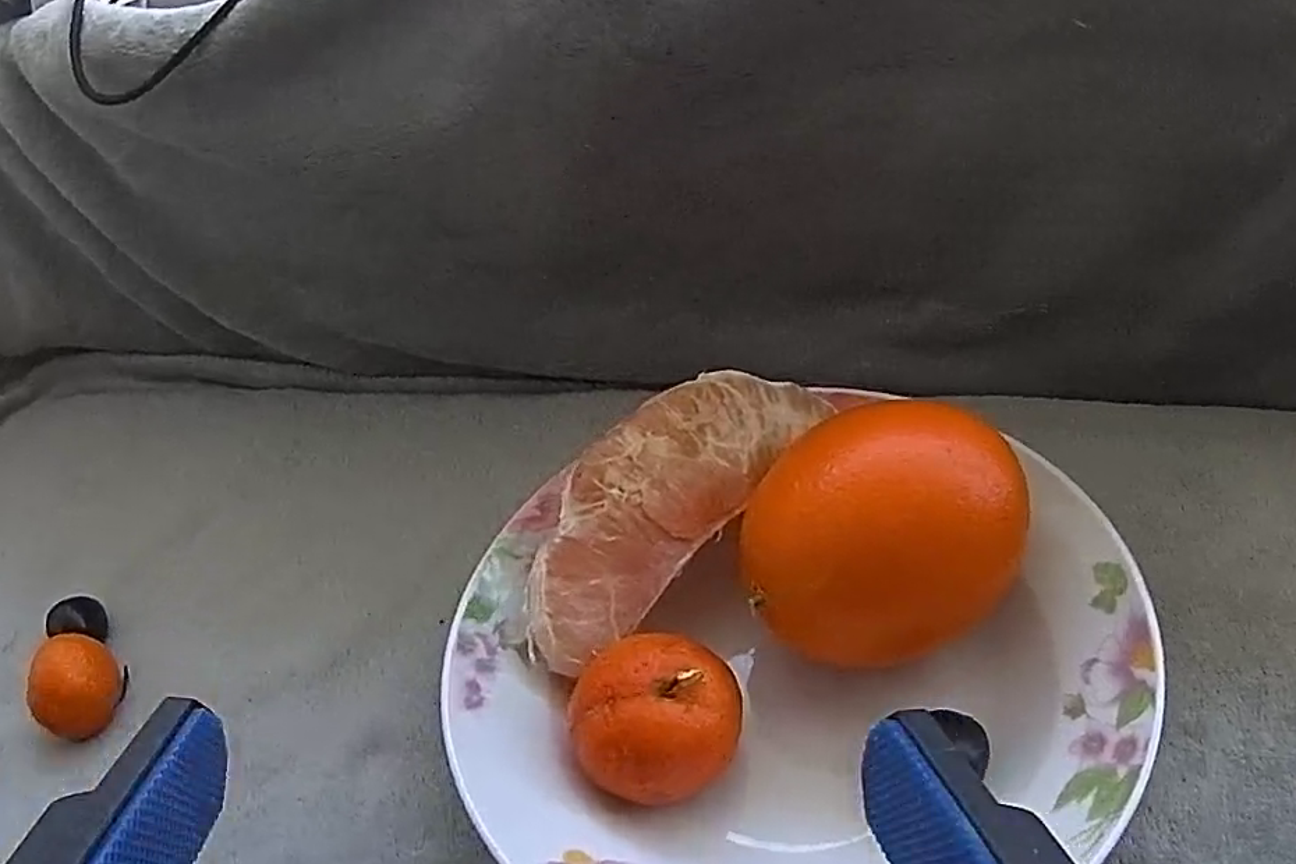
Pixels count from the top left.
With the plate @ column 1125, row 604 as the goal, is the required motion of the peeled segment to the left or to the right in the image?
right
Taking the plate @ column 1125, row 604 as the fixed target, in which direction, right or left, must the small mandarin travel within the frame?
right
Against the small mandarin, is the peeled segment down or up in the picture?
up
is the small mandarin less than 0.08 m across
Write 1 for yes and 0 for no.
1
